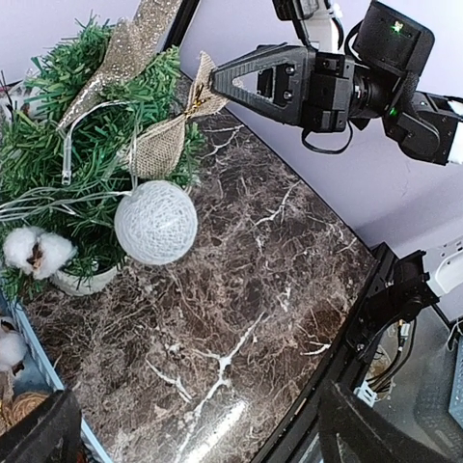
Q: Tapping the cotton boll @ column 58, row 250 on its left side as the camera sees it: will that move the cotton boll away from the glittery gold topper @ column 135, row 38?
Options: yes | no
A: no
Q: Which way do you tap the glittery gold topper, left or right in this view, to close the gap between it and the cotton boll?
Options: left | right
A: left
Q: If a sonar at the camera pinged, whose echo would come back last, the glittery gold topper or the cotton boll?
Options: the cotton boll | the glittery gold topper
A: the cotton boll
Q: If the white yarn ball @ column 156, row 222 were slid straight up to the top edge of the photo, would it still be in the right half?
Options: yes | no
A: no
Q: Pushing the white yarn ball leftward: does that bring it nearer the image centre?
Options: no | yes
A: no
